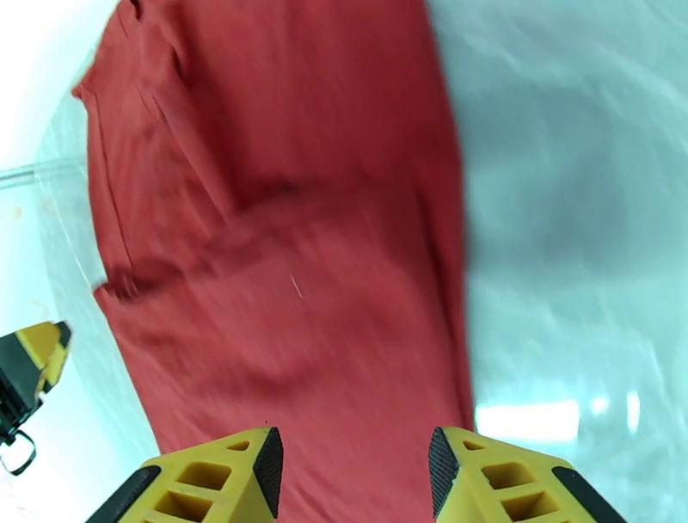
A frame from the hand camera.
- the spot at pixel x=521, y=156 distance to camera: 11.1 cm
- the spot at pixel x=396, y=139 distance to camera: 12.3 cm
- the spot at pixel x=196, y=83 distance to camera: 15.3 cm
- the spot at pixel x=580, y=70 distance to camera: 9.1 cm
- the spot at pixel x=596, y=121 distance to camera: 9.4 cm
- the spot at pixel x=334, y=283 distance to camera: 14.9 cm
